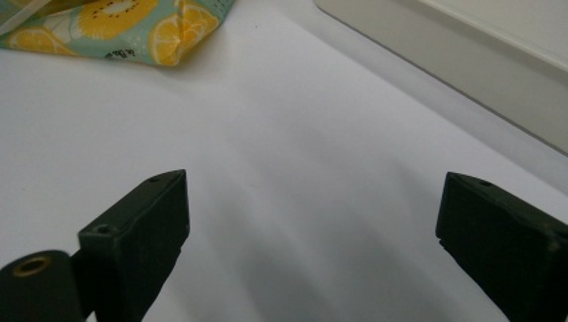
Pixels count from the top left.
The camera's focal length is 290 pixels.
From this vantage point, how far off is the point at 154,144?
About 15cm

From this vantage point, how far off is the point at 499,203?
About 7cm

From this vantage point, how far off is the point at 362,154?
About 14cm

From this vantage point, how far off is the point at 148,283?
About 7cm

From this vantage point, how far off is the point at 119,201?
About 7cm

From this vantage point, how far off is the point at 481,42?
About 13cm

